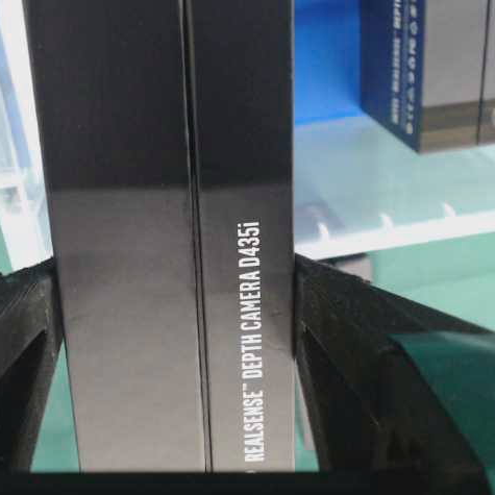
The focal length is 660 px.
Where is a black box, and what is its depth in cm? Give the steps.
Position in the image: (163, 94)
Endpoints: (52, 236), (291, 234)
Span in the image = √((291 − 52)² + (236 − 234)²) = 239 px
Actual span ≈ 5.3 cm
Depth = focal length × actual span ÷ span in the image = 660 × 5.3 ÷ 239 = 14.6 cm
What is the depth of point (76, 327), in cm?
15.2
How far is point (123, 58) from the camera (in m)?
0.14
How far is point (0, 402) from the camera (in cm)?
13.3
